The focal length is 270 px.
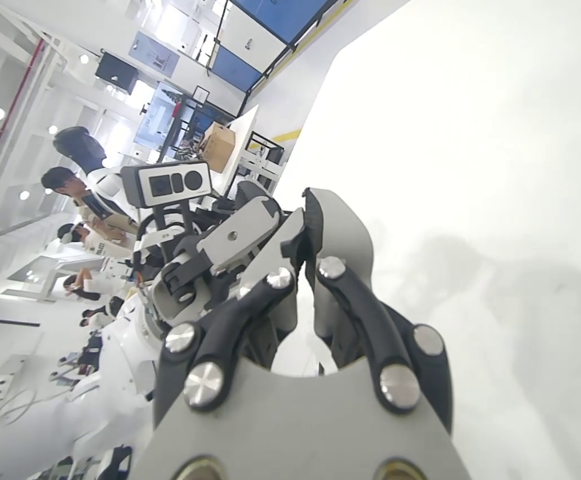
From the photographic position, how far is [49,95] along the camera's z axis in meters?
4.39

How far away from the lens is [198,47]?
14.177 ft

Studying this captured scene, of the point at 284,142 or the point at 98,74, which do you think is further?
the point at 98,74

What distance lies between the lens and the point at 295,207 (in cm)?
51.6

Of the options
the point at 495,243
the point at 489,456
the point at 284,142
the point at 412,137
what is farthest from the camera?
the point at 284,142

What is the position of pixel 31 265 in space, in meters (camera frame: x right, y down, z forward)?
(-4.047, 0.364, 4.394)

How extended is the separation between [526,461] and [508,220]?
15.3 cm

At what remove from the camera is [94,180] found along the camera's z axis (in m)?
1.44

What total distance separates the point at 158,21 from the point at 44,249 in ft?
13.88

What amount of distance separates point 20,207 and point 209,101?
11.558 ft

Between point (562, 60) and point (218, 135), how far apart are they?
1605 millimetres

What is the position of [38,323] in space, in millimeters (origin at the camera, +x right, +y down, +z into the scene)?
(-3486, 1120, 3964)

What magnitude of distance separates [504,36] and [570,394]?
0.32 m

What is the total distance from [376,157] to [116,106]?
5.82 m

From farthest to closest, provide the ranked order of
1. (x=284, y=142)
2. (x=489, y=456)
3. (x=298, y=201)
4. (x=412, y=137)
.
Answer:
(x=284, y=142) → (x=298, y=201) → (x=412, y=137) → (x=489, y=456)

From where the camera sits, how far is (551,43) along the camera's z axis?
0.18 metres

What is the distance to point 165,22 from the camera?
161.02 inches

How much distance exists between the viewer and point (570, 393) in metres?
0.14

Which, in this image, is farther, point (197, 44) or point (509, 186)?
point (197, 44)

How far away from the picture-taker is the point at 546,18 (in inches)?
7.53

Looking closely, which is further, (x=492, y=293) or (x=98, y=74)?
(x=98, y=74)

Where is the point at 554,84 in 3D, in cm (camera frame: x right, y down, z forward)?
(21.8, -12.8, 17.8)

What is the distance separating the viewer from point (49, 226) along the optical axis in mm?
4568
